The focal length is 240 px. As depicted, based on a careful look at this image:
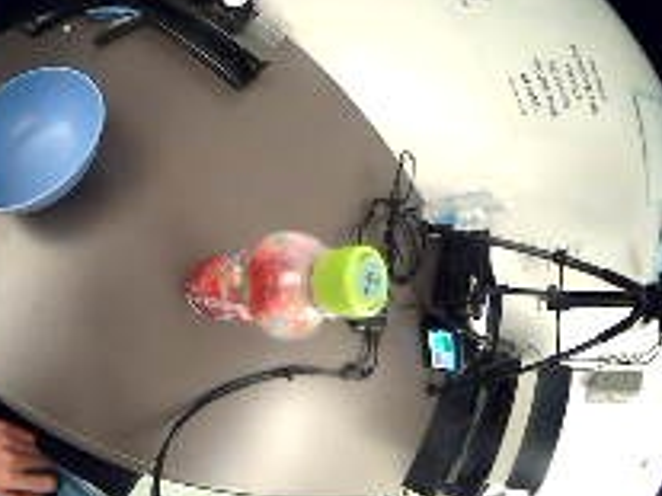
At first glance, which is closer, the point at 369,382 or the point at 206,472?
the point at 206,472

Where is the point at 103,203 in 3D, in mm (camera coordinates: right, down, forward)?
(-223, -57, 175)

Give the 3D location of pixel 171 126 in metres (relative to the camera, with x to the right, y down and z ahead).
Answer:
(-0.181, -0.157, 0.236)

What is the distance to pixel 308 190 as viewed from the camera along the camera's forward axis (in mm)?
384

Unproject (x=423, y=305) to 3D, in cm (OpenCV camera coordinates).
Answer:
(24.3, 14.0, 60.9)

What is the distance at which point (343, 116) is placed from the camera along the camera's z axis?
0.486 metres

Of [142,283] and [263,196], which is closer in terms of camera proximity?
[142,283]

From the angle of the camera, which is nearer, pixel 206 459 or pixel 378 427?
pixel 206 459

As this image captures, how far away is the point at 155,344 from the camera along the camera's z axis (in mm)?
188

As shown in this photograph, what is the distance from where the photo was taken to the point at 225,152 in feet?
0.946

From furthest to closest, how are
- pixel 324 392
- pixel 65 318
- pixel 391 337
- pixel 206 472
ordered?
pixel 391 337, pixel 324 392, pixel 206 472, pixel 65 318

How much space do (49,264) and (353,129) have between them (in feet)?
1.799

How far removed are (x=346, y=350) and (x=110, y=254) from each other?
0.375 meters

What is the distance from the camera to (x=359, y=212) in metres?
0.467

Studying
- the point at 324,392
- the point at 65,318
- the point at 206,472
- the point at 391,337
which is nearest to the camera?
the point at 65,318

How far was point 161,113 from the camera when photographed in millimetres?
227

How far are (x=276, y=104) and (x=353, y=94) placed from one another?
24.5 cm

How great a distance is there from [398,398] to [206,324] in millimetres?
481

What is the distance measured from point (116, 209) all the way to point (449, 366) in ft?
2.344

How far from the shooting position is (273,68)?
37.0 centimetres

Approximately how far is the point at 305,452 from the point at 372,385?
191mm

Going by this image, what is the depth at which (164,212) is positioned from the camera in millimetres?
226

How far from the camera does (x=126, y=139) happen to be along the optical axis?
19.7cm
